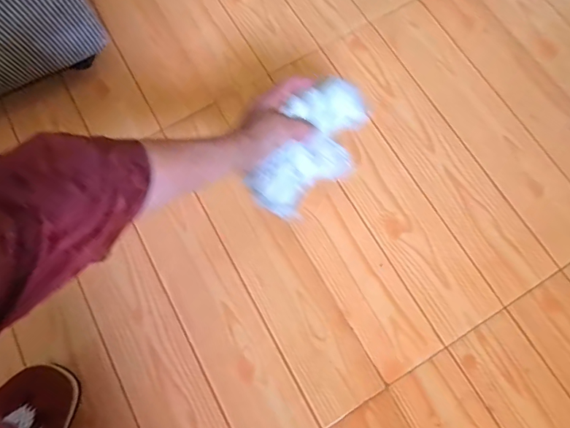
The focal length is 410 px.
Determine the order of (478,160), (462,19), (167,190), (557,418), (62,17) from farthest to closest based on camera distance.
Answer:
(462,19)
(478,160)
(62,17)
(557,418)
(167,190)

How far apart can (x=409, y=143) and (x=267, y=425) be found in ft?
1.502

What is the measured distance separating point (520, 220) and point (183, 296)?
0.519 m

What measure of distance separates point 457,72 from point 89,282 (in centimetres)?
67.7

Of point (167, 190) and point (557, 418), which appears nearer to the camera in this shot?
point (167, 190)

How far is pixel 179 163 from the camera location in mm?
429

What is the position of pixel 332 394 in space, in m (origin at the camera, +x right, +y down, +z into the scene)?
(0.065, 0.243, 0.561)

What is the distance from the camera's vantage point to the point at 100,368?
1.905ft

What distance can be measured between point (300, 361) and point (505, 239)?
0.356 metres

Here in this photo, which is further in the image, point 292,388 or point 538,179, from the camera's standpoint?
point 538,179

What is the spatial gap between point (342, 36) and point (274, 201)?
1.265 feet

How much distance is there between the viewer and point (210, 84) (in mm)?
694

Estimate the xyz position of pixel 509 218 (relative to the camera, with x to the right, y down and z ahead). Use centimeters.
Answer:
(34.7, 0.6, 62.0)

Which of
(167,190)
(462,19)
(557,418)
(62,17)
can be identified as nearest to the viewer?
(167,190)

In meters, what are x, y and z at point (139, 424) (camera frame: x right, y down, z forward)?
(-0.189, 0.275, 0.559)

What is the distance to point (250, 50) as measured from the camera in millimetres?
713

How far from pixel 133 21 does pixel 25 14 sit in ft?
0.708

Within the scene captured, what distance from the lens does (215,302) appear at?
0.602 metres

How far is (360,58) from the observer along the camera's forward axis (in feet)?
2.352

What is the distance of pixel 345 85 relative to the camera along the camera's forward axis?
514 millimetres

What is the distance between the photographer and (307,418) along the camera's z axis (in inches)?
21.86

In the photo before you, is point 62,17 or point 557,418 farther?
point 62,17

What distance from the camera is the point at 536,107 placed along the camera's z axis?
0.650 m
